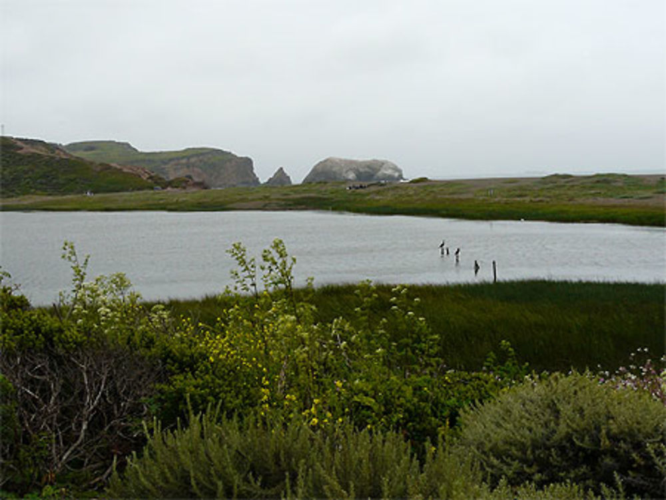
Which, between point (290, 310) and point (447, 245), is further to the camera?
point (447, 245)

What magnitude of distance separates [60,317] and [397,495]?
297 inches

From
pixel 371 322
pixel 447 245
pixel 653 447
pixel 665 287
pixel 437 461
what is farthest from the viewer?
pixel 447 245

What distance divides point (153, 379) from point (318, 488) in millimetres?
4461

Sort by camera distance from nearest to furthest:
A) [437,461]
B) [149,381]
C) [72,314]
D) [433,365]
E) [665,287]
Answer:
[437,461]
[149,381]
[433,365]
[72,314]
[665,287]

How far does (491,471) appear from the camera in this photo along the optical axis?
554 cm

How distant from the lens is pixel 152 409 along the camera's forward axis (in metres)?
7.21

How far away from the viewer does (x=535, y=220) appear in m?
69.5

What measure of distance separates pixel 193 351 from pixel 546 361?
29.5 feet

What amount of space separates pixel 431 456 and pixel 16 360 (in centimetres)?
567

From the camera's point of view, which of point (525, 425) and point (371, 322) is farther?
point (371, 322)

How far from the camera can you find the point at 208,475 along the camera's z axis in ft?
13.5

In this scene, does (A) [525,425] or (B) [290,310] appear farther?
(B) [290,310]

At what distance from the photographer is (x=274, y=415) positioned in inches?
260

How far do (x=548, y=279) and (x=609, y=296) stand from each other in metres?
6.07

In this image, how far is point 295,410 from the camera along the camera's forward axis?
16.7ft

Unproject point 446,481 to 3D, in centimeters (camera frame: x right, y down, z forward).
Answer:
(74, 151, 390)

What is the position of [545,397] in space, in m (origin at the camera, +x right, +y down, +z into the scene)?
(2.20, 1.52, 6.20)

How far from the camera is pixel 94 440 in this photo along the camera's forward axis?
6.69 meters

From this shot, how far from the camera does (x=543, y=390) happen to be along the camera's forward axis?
626 centimetres

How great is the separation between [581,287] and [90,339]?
17770mm

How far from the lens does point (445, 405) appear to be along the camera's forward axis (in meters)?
7.95

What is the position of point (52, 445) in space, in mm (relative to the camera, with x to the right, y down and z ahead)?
(-3034, 2116, 6477)
